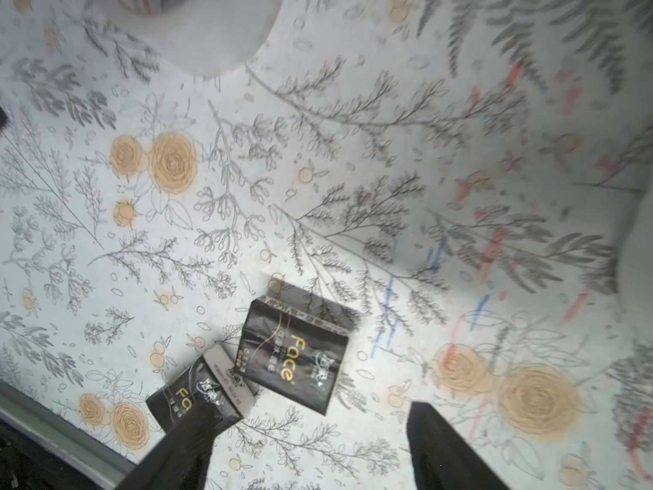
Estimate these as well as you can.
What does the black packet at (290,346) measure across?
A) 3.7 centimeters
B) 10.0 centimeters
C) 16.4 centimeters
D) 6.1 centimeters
D
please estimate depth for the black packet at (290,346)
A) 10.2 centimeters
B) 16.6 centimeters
B
